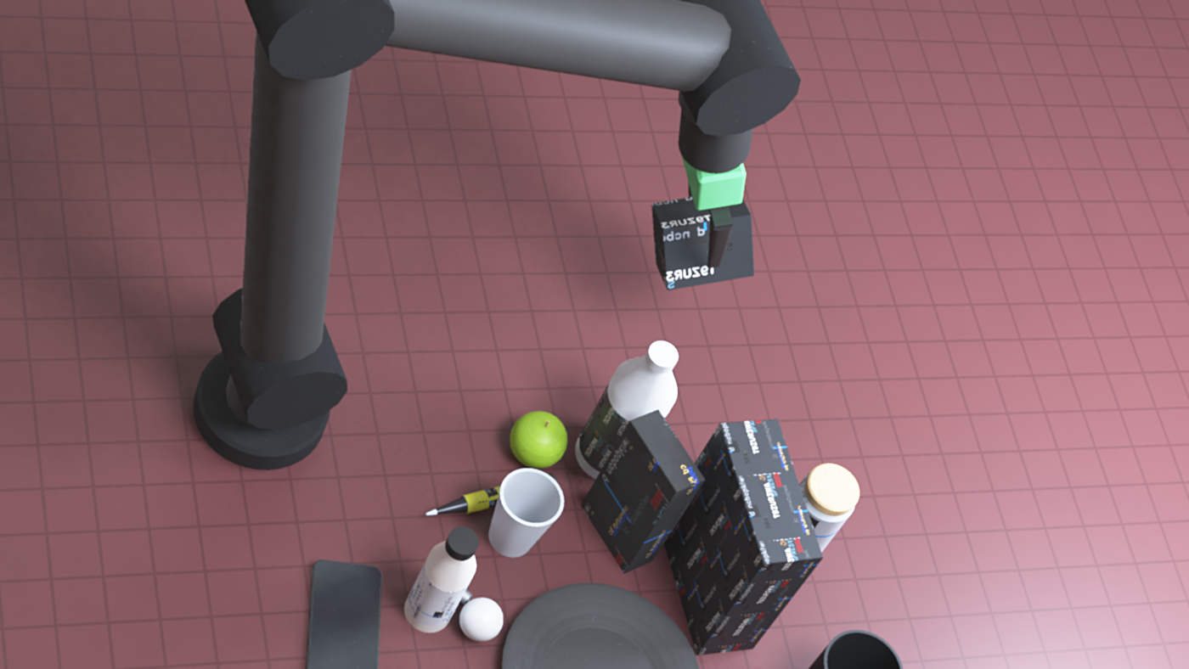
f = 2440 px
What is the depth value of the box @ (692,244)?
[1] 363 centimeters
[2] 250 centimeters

[2]

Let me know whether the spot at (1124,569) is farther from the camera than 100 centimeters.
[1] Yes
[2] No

[1]

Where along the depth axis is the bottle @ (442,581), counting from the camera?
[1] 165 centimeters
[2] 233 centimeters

[2]

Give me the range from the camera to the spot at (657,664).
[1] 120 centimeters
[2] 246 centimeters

[2]

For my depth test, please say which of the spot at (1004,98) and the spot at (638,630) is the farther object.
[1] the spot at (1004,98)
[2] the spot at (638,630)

[1]

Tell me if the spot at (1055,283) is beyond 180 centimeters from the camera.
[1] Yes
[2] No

[1]

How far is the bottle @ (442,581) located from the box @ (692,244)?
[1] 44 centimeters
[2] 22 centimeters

[1]

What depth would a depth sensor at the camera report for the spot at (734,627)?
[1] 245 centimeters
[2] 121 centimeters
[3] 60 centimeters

[1]

